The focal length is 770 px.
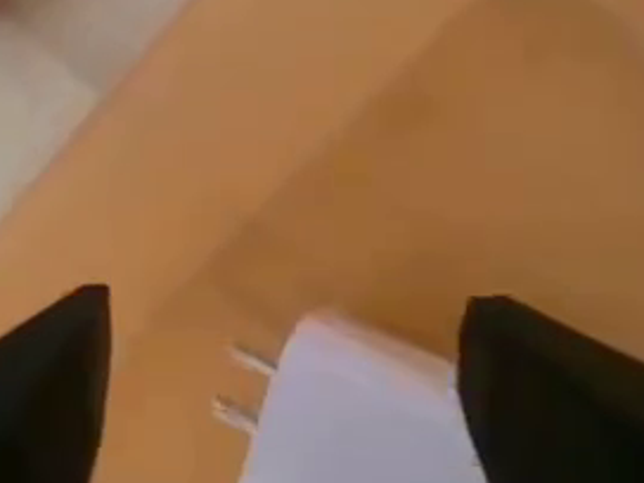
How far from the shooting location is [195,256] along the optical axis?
189mm

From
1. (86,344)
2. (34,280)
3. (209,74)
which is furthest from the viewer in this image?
(34,280)

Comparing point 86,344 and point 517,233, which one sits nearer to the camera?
point 86,344

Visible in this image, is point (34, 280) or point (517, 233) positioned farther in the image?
point (34, 280)

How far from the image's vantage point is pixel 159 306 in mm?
193

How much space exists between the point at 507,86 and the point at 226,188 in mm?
68

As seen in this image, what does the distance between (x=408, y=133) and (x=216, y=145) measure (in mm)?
47

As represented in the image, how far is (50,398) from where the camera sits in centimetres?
7.7

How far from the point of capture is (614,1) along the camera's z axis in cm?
15.3

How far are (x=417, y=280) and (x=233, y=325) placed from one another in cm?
4.6

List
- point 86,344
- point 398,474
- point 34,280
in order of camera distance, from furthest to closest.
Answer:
point 34,280 > point 398,474 > point 86,344

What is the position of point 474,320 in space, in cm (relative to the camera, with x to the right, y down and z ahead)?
(1.9, 1.0, 10.2)

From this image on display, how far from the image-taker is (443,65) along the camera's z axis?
16.5 centimetres

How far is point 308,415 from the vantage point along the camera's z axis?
0.159 meters

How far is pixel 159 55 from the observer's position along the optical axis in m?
0.192

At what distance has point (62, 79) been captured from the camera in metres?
0.203

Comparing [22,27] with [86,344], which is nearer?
[86,344]

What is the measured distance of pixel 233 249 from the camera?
18.4 cm

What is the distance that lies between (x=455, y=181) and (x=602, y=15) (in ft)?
0.138

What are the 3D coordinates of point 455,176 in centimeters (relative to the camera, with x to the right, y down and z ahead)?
(2.7, -1.4, 16.5)

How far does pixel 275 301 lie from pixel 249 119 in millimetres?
44

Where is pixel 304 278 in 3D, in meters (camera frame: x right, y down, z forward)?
(-0.005, 0.008, 0.178)

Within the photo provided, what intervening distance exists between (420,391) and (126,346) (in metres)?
0.082
